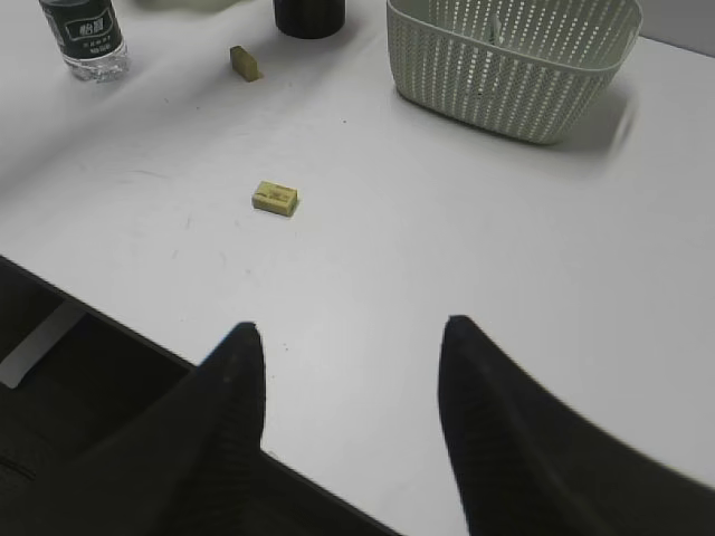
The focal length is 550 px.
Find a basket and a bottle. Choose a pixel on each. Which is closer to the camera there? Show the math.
Basket: pixel (512, 67), depth ≈ 44.0 cm
Bottle: pixel (85, 28), depth ≈ 49.2 cm
Depths: 44.0 < 49.2
Answer: basket
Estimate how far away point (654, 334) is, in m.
0.380
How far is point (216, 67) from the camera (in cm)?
55.6
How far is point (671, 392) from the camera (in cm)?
35.4
